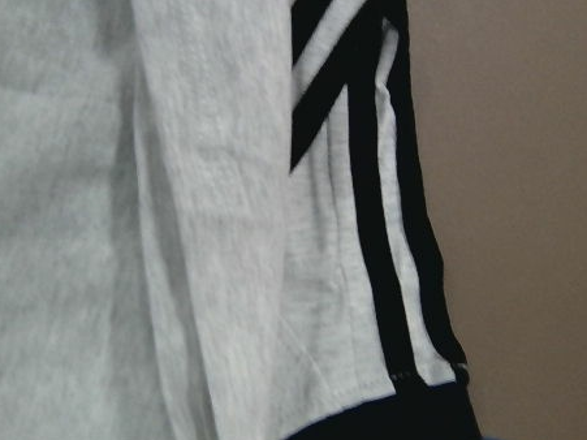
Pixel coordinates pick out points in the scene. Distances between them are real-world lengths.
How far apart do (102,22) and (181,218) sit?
72 mm

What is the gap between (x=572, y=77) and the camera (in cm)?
26.0

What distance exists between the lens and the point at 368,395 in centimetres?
22.6

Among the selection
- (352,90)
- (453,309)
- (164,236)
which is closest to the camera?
(164,236)

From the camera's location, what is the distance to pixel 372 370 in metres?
0.227

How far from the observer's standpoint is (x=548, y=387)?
0.837 ft

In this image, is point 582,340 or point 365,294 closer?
point 365,294

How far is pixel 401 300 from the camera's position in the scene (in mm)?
229

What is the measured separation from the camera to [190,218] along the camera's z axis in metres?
0.199

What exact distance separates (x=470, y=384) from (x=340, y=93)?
12.7cm

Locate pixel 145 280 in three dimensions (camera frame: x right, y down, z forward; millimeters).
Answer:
(-51, 21, 205)

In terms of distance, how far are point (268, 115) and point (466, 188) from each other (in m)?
0.093

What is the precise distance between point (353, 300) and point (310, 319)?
1.7 centimetres

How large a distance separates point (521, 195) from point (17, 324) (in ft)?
0.649

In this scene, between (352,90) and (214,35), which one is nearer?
(214,35)

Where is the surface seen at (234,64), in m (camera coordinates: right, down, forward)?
(-0.020, -0.052, 0.200)

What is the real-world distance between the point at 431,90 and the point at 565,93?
64mm

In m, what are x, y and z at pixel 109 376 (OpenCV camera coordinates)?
(-0.061, 0.052, 0.203)

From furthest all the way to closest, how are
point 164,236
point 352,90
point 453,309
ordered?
point 453,309
point 352,90
point 164,236

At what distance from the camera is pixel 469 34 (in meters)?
0.247

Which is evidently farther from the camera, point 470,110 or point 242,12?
point 470,110

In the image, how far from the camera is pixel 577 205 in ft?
0.854

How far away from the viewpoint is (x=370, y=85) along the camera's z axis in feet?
0.742
